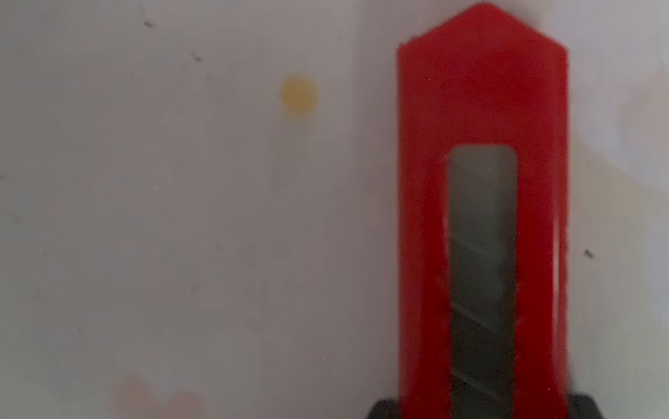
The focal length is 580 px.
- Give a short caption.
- A red plastic cutter-like object with a grey blade showing through its slot lies on a pale, spotted surface.
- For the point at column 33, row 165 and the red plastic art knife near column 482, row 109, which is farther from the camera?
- Looks like the point at column 33, row 165.
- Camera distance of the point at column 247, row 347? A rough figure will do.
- It's 4 inches away.
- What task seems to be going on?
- The gripper seems to be picking up or putting down an item on a pale surface.
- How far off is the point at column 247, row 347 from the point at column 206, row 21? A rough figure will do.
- That's roughly 2 inches.
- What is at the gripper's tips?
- The dark tips at the bottom edge are on either side of a red plastic object with a slot, though it's not clear whether they touch it.
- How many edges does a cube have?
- A cube has twelve edges.
